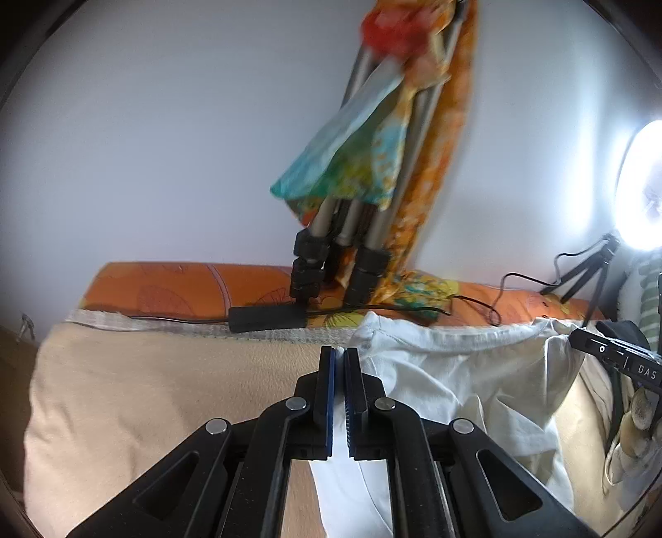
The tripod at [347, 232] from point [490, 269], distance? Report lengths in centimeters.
23.3 centimeters

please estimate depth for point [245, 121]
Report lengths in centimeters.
15.2 centimeters

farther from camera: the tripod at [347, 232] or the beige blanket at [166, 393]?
The tripod

